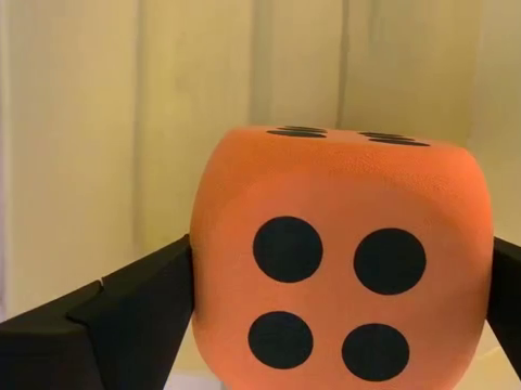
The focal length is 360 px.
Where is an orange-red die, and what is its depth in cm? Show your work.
Location: (343, 234)
Opposite edges: (194, 258), (490, 258)
Size in the image = 490 − 194 = 296 px
Real size ≈ 7.4 cm
Distance = focal length × real size / size in the image = 360 × 7.4 / 296 = 9.0 cm
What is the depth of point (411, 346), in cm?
8.8
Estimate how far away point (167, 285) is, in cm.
8.4
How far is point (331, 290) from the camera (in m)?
0.087
